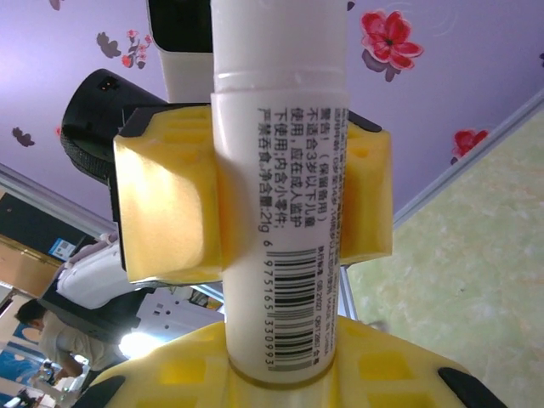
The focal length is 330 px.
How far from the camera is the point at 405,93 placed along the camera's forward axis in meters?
0.581

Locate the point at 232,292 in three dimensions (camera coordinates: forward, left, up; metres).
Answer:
(0.062, 0.008, -0.017)

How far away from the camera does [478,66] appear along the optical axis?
0.554 m

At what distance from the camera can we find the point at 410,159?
651mm

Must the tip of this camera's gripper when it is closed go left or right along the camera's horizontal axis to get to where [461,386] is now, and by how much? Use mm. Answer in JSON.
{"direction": "right", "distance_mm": 31}

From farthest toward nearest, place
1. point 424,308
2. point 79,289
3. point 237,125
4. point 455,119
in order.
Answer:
point 455,119
point 424,308
point 79,289
point 237,125

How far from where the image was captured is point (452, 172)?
0.605m

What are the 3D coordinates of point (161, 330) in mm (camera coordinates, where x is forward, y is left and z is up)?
(431, 147, -164)

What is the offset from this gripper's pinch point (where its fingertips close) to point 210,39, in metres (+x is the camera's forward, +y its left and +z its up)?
(0.030, 0.026, 0.098)

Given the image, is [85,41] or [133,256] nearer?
[133,256]

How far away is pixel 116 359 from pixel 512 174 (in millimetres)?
657

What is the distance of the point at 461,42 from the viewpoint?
534 mm

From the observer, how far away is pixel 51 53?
55.9cm

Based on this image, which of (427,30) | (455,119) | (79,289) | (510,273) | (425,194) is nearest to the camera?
(79,289)

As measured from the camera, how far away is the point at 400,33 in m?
0.530

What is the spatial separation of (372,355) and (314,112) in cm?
5.3

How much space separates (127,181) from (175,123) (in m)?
0.027

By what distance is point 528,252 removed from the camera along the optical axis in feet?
1.305

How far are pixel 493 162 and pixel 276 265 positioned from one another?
0.576 metres

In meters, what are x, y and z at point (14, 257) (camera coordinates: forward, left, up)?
(3.253, 2.579, -0.530)

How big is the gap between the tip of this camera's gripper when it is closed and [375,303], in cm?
51.3

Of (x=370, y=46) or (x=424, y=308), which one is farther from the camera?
(x=370, y=46)

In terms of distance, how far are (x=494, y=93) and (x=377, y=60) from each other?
219 mm

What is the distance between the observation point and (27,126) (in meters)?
0.632

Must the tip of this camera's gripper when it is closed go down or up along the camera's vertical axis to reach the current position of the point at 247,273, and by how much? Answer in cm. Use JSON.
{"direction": "up", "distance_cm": 2.4}

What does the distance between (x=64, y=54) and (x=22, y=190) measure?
0.309 metres

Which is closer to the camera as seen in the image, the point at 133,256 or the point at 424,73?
the point at 133,256
